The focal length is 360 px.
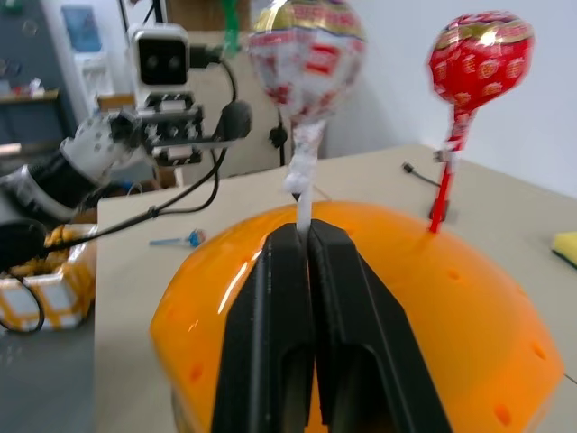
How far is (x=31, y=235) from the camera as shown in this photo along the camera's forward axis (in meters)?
0.323

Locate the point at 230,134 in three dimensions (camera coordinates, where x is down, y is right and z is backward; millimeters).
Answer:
(-69, -45, -301)

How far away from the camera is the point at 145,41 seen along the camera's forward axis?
27.7 centimetres

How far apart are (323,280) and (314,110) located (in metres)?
0.052

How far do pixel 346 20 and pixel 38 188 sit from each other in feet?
1.101

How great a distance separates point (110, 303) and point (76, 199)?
14.3 cm

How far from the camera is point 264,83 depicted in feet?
0.346

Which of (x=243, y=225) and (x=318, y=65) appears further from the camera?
(x=243, y=225)

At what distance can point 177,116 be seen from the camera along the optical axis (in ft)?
0.959

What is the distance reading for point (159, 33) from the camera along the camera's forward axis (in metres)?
0.279

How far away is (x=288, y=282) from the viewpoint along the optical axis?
66 millimetres

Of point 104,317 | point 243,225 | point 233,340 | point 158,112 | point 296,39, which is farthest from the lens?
point 104,317

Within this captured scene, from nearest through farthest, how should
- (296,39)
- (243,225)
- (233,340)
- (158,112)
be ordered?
(233,340)
(296,39)
(243,225)
(158,112)

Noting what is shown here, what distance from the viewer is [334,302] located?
2.50 inches

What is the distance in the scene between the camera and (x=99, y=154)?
338mm

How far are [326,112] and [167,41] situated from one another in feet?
0.779

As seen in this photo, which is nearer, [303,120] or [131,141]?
[303,120]

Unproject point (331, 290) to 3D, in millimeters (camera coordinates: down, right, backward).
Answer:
(14, 9, -66)

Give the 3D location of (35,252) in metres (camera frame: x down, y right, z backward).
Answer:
(0.035, -0.235, -0.333)

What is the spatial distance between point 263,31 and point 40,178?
318 mm

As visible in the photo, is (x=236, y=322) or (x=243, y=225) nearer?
(x=236, y=322)

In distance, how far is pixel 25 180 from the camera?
324 millimetres

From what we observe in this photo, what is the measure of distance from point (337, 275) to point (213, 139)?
25.8 centimetres
